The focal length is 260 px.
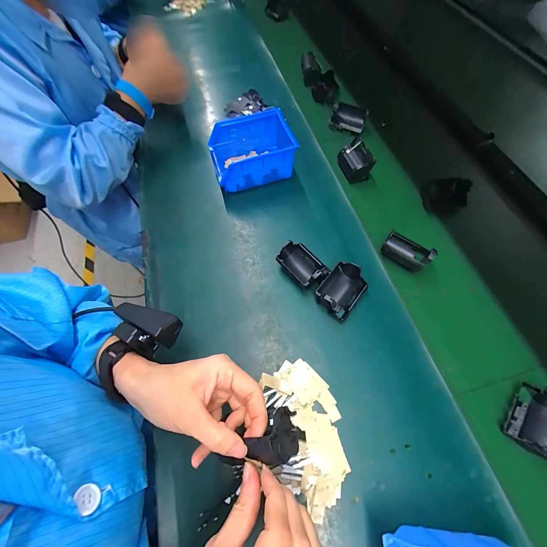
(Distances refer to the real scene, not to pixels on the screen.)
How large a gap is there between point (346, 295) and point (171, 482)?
308 millimetres

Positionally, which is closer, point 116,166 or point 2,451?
point 2,451

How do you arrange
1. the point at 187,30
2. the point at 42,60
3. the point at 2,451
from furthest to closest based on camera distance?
the point at 187,30 → the point at 42,60 → the point at 2,451

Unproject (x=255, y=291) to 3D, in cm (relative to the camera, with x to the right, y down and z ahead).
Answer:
(-2.7, 2.7, 38.1)

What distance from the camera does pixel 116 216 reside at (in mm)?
603

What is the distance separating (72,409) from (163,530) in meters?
0.165

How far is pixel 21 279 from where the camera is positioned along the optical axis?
28.4 cm

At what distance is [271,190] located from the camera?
46.9cm

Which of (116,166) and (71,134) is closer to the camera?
(71,134)

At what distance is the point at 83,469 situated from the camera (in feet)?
0.671

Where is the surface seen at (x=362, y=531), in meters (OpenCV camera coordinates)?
(0.092, 0.267, 0.264)

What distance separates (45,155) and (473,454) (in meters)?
0.713

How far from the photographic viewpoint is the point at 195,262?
1.338 ft

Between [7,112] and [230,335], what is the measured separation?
444mm

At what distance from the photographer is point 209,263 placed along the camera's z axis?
1.336 ft

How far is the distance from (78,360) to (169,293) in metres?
0.144

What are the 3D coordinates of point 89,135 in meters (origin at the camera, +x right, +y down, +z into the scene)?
(-0.316, -0.237, 0.438)

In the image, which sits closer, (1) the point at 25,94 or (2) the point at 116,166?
(1) the point at 25,94

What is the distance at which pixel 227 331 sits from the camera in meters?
0.355

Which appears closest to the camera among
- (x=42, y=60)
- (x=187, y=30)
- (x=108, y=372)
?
(x=108, y=372)

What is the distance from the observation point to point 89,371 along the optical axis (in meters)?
0.264

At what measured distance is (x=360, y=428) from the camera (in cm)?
29.9

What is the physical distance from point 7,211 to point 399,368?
1.981 meters
